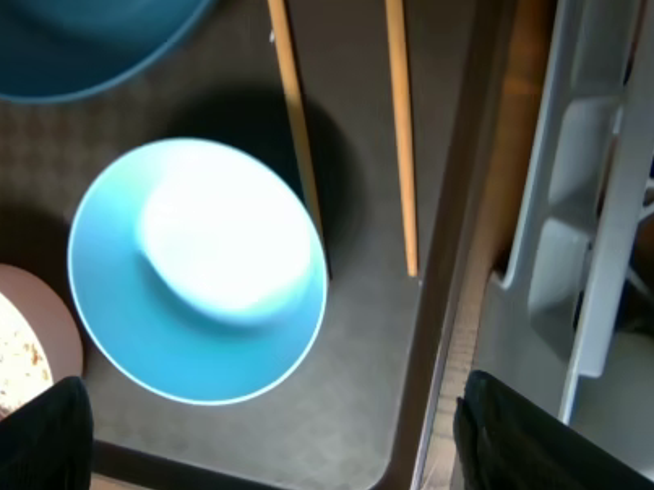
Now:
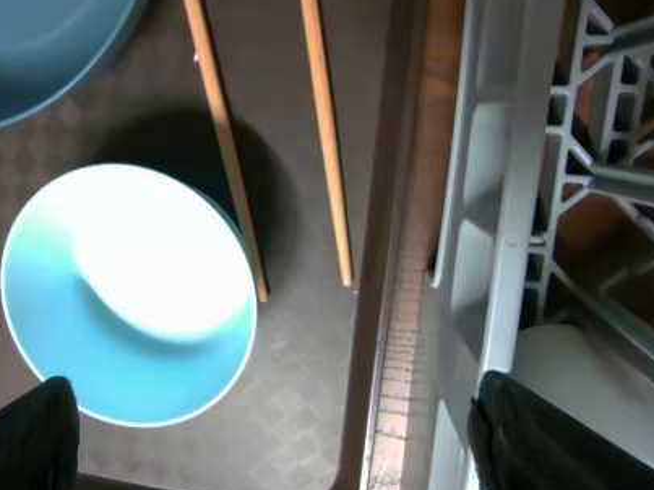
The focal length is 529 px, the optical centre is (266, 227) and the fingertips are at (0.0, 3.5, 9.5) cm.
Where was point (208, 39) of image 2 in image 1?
[286, 19]
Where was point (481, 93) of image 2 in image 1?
[575, 89]
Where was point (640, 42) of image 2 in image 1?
out of view
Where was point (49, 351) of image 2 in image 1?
[110, 325]
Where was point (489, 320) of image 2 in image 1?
[582, 320]
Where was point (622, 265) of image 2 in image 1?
out of view
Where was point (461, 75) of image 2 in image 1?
[549, 71]
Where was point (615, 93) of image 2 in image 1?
out of view
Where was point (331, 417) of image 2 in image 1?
[386, 410]
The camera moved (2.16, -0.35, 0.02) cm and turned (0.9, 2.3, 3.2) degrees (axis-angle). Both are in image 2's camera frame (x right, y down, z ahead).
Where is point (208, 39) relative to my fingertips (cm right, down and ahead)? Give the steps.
Same point in image 1: (286, 19)
Lens distortion: small
Without the rotation = (286, 19) rotated by (-0.9, -2.3, -3.2) degrees = (253, 28)
Parallax in x = 253 - 208 = 45 px
Pixels from centre = 253 - 266 = -13 px
Depth = (focal length · move right - pixels from centre · move ahead) / parallax = (529 · 2.16 - (-13) · 0.02) / 45 = (1142.64 - (-0.26)) / 45 = 1142.9 / 45 = 25.4 cm
Right of the camera = (x - centre x) · depth / focal length = (208 - 266) · 25.4 / 529 = -2.8 cm
Down from the camera = (y - centre y) · depth / focal length = (39 - 227) · 25.4 / 529 = -9.0 cm
From the fingertips = (right, down, depth) - fingertips = (-2.8, -9.0, 25.4) - (0.0, 3.5, 9.5) = (-2.8, -12.5, 15.9) cm
Between the fingers? no
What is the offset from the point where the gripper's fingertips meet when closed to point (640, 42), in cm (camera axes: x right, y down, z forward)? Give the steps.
Same point in image 1: out of view, so can't triangulate
Depth by eye ≈ 19.2 cm
Right of the camera ≈ 13.8 cm
Down from the camera ≈ -6.8 cm
From the fingertips = (right, down, depth) - fingertips = (13.8, -6.8, 19.2) - (0.0, 3.5, 9.5) = (13.8, -10.3, 9.7) cm
Between the fingers? no
